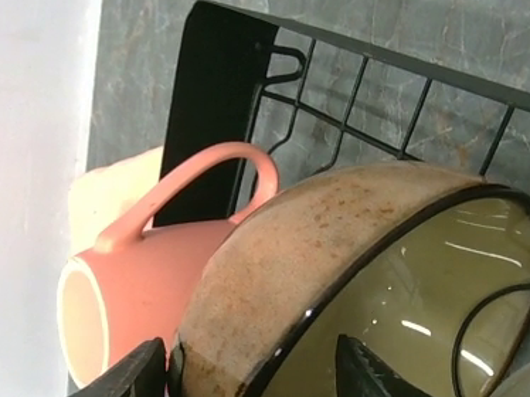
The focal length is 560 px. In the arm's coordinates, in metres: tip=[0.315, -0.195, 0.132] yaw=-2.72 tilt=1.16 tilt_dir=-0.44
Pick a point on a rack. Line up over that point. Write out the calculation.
Rack: at (326, 98)
Going straight down, the gripper lands at: (450, 318)
Offset right in the image ~ -0.094 m
Offset up in the image ~ 0.095 m
Image right, in the arm's axes = (cos(yaw), sin(yaw)) = (cos(-2.72), sin(-2.72)) = (-0.912, -0.409)
Image up, in the arm's axes = (-sin(yaw), cos(yaw)) = (0.409, -0.912)
Move = offset right * image right + offset up * image up = -0.094 * (-0.912, -0.409) + 0.095 * (0.409, -0.912) = (0.125, -0.048) m
New position = tip + move = (0.315, -0.195) + (0.125, -0.048) = (0.440, -0.243) m
Distance to move = sqrt(0.125**2 + (-0.048)**2) = 0.134 m
Lined up before moving (within 0.02 m)? 0.134 >= 0.02, so no
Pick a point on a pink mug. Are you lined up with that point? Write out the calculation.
Pink mug: at (125, 289)
Going straight down, the gripper lands at: (450, 318)
Offset right in the image ~ -0.077 m
Offset up in the image ~ 0.009 m
Image right, in the arm's axes = (cos(yaw), sin(yaw)) = (cos(-2.72), sin(-2.72)) = (-0.912, -0.409)
Image up, in the arm's axes = (-sin(yaw), cos(yaw)) = (0.409, -0.912)
Move = offset right * image right + offset up * image up = -0.077 * (-0.912, -0.409) + 0.009 * (0.409, -0.912) = (0.074, 0.023) m
New position = tip + move = (0.315, -0.195) + (0.074, 0.023) = (0.389, -0.172) m
Distance to move = sqrt(0.074**2 + 0.023**2) = 0.077 m
Lined up (within 0.02 m)? 0.077 >= 0.02, so no
